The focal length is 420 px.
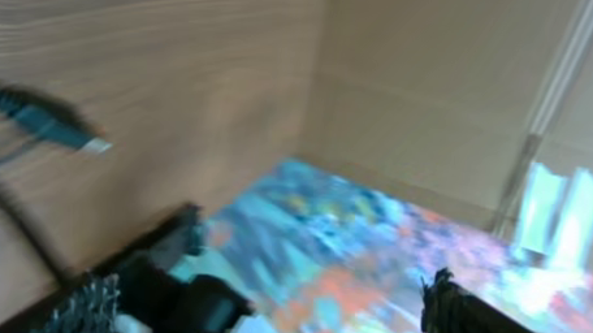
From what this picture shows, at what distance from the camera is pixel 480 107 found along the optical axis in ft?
2.608

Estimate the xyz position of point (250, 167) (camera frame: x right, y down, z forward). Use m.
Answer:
(-0.086, 0.001, 0.775)

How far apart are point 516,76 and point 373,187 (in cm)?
35.3

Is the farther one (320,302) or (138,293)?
(320,302)

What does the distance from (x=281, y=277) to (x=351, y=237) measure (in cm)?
25.9

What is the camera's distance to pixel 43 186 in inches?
14.28

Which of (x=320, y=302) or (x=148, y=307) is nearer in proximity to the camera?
(x=148, y=307)

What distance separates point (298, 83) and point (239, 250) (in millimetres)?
559

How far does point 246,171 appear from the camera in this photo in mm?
763

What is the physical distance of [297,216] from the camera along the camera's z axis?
1.076 meters

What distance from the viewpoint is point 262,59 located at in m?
0.659

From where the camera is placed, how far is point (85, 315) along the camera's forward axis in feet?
0.277

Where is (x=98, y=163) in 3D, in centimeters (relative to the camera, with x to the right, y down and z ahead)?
(-19.9, -0.3, 41.4)

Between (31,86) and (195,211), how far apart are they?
0.323m

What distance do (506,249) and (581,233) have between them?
133mm

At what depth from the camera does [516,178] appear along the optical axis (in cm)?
81.6

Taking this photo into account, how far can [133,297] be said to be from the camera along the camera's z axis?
450 mm

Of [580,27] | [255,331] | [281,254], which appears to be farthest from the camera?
[281,254]

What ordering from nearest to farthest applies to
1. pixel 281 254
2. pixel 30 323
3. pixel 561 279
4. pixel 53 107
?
pixel 30 323 < pixel 53 107 < pixel 561 279 < pixel 281 254

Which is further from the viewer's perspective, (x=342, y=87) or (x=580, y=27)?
(x=342, y=87)

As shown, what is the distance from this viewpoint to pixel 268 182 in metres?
1.072

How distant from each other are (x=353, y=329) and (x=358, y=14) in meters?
0.783

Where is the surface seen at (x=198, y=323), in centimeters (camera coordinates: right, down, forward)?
(-9.7, 15.4, 41.9)
